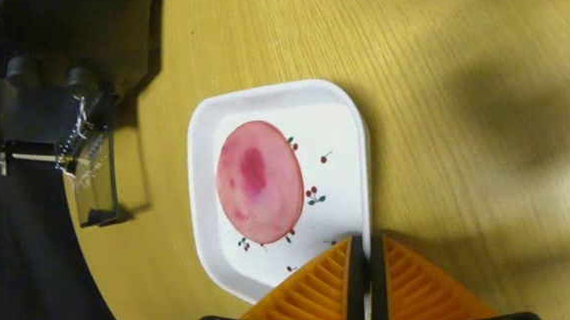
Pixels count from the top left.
Question: What's the depth of the surface at (162, 89) in this frame? Report lengths in inches.
Answer: 12.2 in

Question: What's the range from the camera to the surface at (494, 179)? Report lengths in inches.
Answer: 4.9 in

Question: How far does the camera sit from the white plate at (338, 133)? Report lengths in inches.
Answer: 6.8 in

